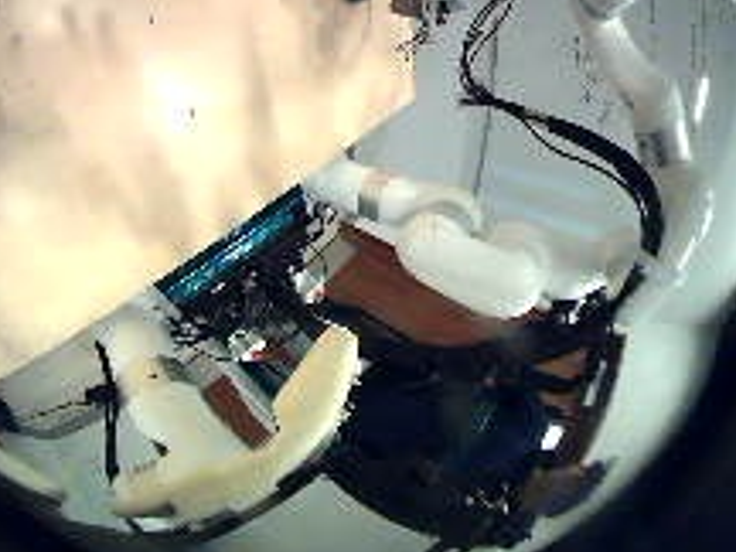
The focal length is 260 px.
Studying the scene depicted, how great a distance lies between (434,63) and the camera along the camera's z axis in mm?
832

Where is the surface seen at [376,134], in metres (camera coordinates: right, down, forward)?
(0.074, -0.779, 1.337)

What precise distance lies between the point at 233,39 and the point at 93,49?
0.162 metres

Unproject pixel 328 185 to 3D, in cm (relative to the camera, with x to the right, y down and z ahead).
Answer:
(-7.1, -16.4, 46.4)

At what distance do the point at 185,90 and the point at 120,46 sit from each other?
3.40 inches

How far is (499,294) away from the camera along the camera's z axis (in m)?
0.320

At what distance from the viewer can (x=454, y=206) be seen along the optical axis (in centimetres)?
38.1

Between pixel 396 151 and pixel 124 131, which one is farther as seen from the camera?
pixel 396 151

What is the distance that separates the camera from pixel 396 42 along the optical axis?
1.400 ft

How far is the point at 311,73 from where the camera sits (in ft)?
0.968

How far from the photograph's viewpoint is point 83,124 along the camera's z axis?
0.118 m

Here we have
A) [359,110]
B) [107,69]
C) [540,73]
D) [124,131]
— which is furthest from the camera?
[540,73]

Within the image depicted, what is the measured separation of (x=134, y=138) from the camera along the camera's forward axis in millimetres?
167

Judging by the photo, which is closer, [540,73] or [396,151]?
[540,73]

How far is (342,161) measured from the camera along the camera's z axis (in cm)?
46.7

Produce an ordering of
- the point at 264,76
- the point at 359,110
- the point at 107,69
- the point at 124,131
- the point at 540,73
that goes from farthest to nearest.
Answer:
the point at 540,73, the point at 359,110, the point at 264,76, the point at 124,131, the point at 107,69

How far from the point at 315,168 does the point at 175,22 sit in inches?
12.80

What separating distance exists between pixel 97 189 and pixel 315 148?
0.333 meters

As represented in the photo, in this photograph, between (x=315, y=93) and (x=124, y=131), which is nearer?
(x=124, y=131)

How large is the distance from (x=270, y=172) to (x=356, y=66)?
0.263 m

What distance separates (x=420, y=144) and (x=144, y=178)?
128.9cm

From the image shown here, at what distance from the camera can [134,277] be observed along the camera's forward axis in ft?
0.863

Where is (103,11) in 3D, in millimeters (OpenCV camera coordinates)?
(-230, -190, 60)
